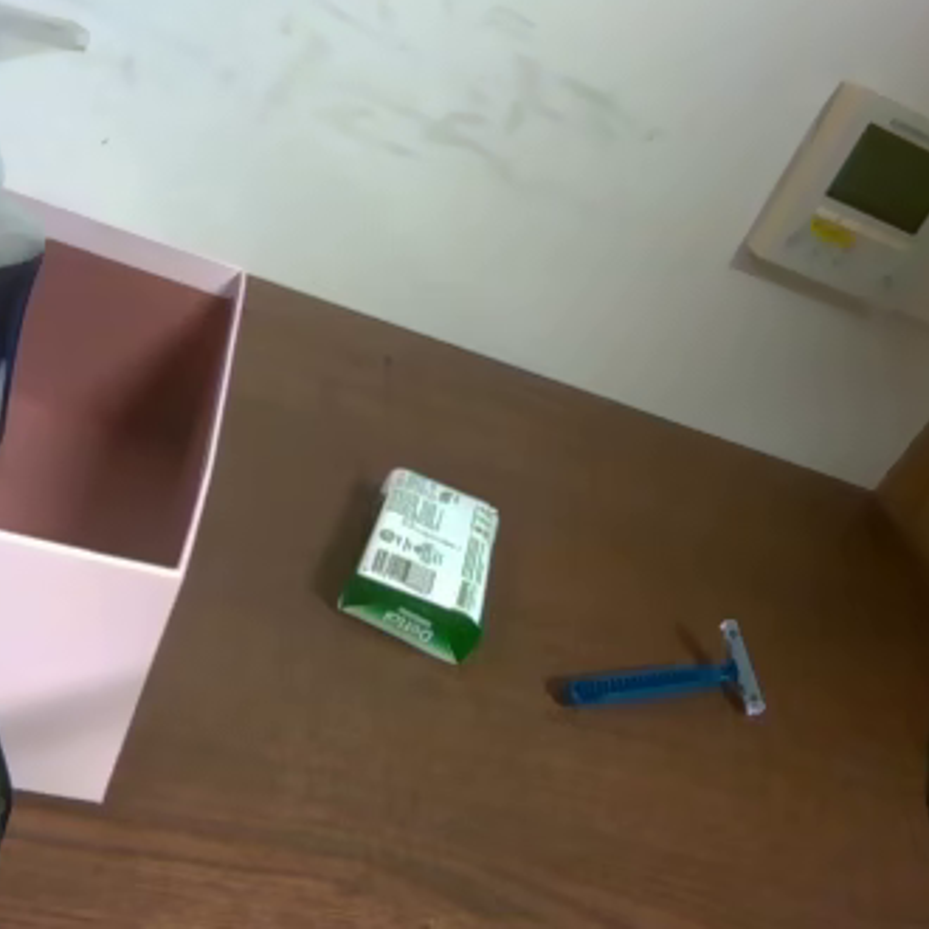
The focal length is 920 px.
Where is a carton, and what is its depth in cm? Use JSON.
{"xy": [429, 570], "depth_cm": 37.1}
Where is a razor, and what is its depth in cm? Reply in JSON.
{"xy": [668, 677], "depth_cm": 41.2}
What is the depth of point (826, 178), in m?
0.609
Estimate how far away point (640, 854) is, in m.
0.328
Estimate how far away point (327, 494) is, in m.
0.437
